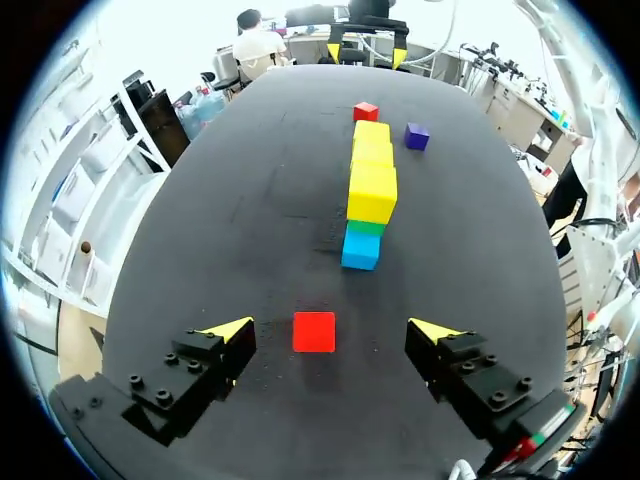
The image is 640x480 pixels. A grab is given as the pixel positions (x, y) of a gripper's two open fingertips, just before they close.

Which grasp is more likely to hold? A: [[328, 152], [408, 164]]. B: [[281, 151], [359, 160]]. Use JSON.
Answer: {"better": "A", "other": "finger_hits_object"}

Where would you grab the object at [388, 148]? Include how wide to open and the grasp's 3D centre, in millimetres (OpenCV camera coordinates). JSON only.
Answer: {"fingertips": [[336, 180], [399, 187]], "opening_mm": 53, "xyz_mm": [32, -51, 168]}

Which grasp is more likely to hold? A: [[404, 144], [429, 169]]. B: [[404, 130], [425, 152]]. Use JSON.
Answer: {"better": "B", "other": "finger_hits_object"}

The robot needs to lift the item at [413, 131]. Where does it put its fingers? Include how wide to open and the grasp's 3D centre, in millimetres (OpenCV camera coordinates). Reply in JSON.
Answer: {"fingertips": [[398, 137], [430, 144]], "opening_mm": 54, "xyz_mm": [134, -163, 283]}

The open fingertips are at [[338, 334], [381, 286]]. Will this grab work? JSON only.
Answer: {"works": false, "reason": "finger_hits_object"}

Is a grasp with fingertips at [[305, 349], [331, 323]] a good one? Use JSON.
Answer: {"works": false, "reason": "too_narrow"}

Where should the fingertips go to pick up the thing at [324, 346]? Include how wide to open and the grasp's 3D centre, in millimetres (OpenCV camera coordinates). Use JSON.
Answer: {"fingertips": [[286, 332], [347, 333]], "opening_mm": 52, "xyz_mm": [-11, 75, 165]}

